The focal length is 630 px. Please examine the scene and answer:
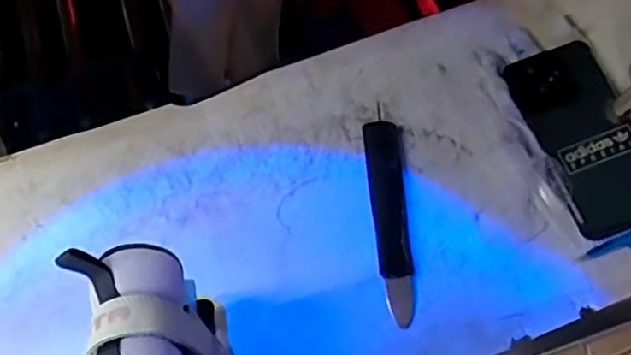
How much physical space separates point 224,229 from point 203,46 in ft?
0.490

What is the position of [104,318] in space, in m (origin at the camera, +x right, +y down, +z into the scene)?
(-0.108, 0.073, 0.331)

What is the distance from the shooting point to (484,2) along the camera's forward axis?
23.58 inches

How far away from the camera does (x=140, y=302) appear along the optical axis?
33.6 centimetres

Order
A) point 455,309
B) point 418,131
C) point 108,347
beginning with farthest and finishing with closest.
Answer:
point 418,131, point 455,309, point 108,347

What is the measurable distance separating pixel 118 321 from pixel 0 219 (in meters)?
0.258

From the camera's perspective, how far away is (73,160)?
0.547 metres

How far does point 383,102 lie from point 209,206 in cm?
17.4

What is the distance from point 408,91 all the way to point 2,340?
0.380m

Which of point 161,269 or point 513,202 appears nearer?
point 161,269

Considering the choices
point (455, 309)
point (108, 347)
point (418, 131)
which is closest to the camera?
point (108, 347)

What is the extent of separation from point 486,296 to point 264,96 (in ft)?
0.832

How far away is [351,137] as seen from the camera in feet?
1.761

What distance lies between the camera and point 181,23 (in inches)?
19.17

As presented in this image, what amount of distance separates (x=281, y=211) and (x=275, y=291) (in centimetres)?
6.7

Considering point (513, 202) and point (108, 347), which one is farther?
point (513, 202)

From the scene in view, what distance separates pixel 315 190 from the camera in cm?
52.3

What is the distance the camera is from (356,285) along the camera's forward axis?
0.481 meters

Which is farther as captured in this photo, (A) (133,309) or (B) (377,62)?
(B) (377,62)

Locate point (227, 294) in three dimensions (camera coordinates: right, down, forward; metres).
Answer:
(-0.067, 0.091, 0.493)

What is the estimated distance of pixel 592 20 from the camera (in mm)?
559

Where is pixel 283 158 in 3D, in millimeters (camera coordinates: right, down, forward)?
(-27, -16, 536)

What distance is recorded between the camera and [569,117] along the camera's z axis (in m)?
0.501
